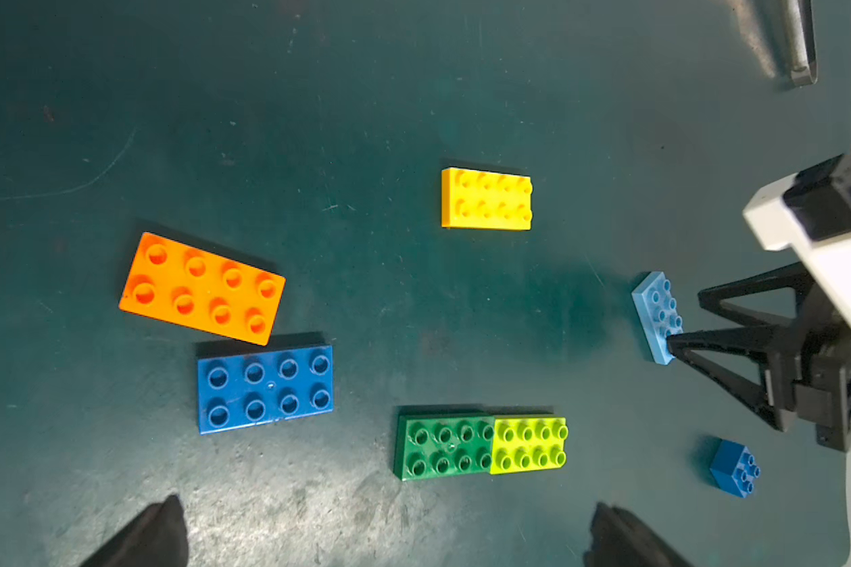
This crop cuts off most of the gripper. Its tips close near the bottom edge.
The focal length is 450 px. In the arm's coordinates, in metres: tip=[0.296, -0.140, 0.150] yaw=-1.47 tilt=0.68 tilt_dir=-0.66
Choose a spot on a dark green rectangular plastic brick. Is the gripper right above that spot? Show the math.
Dark green rectangular plastic brick: pixel (443, 446)
Spot straight below the gripper: (253, 400)
Gap right in the image ≈ 0.106 m
Gap up in the image ≈ -0.037 m
Image right, in the arm's axes = (cos(yaw), sin(yaw)) = (cos(-1.47), sin(-1.47)) = (0.101, -0.995)
Image up, in the arm's axes = (-sin(yaw), cos(yaw)) = (0.995, 0.101)
Move = gap right · image right + gap up · image up = 0.106 · (0.101, -0.995) + (-0.037) · (0.995, 0.101) = (-0.026, -0.109) m
Target = tip + move = (0.296, -0.140) + (-0.026, -0.109) = (0.270, -0.249) m
Length of the move = √((-0.026)² + (-0.109)²) = 0.112 m
Lined up (within 0.02 m)? 0.112 ≥ 0.02, so no
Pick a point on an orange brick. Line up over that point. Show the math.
Orange brick: pixel (190, 288)
Spot straight below the gripper: (253, 400)
Gap right in the image ≈ -0.026 m
Gap up in the image ≈ 0.050 m
Image right, in the arm's axes = (cos(yaw), sin(yaw)) = (cos(-1.47), sin(-1.47)) = (0.101, -0.995)
Image up, in the arm's axes = (-sin(yaw), cos(yaw)) = (0.995, 0.101)
Move = gap right · image right + gap up · image up = -0.026 · (0.101, -0.995) + 0.050 · (0.995, 0.101) = (0.047, 0.031) m
Target = tip + move = (0.296, -0.140) + (0.047, 0.031) = (0.343, -0.109) m
Length of the move = √(0.047² + 0.031²) = 0.056 m
Lined up before moving (within 0.02 m)? 0.056 ≥ 0.02, so no
